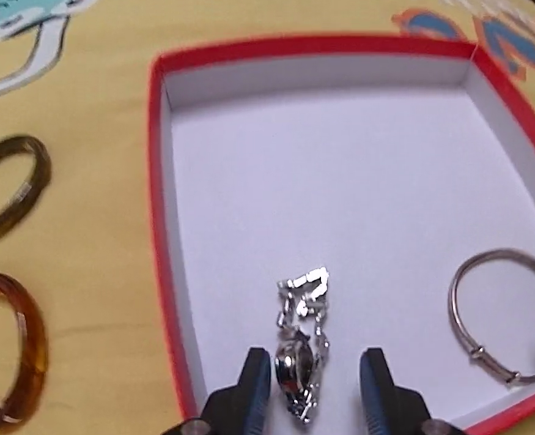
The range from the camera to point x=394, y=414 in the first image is 7.5 cm.
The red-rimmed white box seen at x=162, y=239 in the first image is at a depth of 13.7 cm.
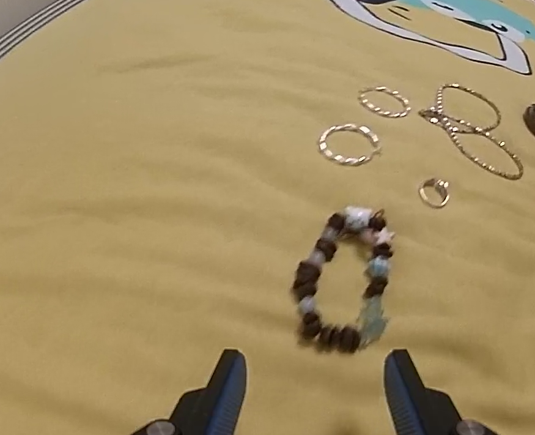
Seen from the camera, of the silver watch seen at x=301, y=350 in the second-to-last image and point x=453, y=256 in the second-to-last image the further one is point x=453, y=256 in the second-to-last image.
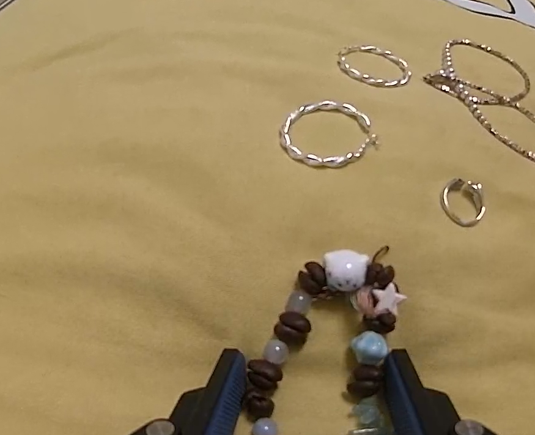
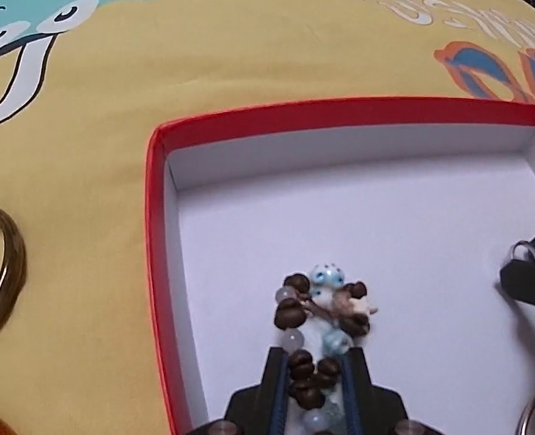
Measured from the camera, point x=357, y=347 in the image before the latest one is 10.2 cm away.
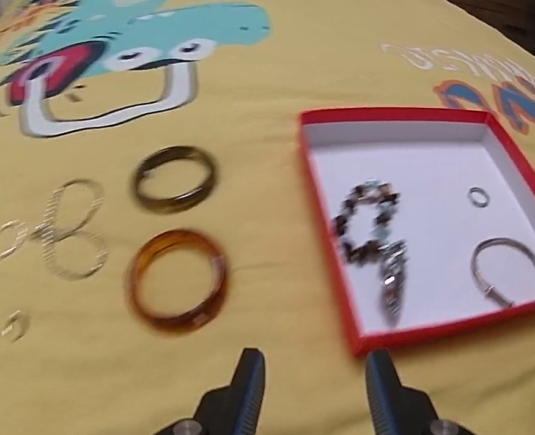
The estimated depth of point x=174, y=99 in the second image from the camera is 27.5 cm.
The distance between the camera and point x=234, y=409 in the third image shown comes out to 9.1 cm.
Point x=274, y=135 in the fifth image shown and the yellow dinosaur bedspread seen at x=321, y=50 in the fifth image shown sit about 22.2 cm from each other.
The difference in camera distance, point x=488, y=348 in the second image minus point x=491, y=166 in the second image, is -7.9 cm.
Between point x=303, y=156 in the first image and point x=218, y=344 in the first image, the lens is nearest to point x=218, y=344 in the first image.
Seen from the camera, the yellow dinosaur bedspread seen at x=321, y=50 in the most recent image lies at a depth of 49.3 cm.
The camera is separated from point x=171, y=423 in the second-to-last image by 8.2 cm.
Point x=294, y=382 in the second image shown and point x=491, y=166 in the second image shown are 20.2 cm apart.
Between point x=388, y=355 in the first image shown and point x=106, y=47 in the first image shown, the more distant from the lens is point x=106, y=47 in the first image shown.
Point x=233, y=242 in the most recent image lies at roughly 27.8 cm from the camera.
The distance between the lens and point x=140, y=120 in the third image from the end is 16.7 cm.
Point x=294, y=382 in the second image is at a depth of 14.8 cm.
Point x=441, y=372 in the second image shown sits 14.8 cm from the camera.
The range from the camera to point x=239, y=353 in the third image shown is 10.2 cm.
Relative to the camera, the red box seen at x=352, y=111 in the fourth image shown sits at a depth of 15.0 cm.
